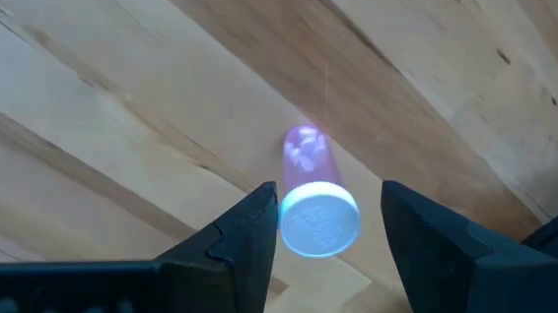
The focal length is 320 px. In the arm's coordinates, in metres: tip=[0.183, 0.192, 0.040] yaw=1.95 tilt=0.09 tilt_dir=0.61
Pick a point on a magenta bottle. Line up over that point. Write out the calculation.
Magenta bottle: pixel (314, 196)
Spot straight below the gripper: (335, 193)
Offset right in the picture ≈ -0.007 m
Offset up in the picture ≈ 0.007 m
Picture right, in the arm's axes = (cos(yaw), sin(yaw)) = (cos(1.95), sin(1.95)) = (-0.370, 0.929)
Picture up, in the arm's axes = (-sin(yaw), cos(yaw)) = (-0.929, -0.370)
Move = offset right × picture right + offset up × picture up = -0.007 × (-0.370, 0.929) + 0.007 × (-0.929, -0.370) = (-0.004, -0.009) m
Target = tip + move = (0.183, 0.192) + (-0.004, -0.009) = (0.179, 0.183) m
Distance to move = √((-0.004)² + (-0.009)²) = 0.010 m
Lined up already (within 0.02 m)? 0.010 < 0.02, so yes
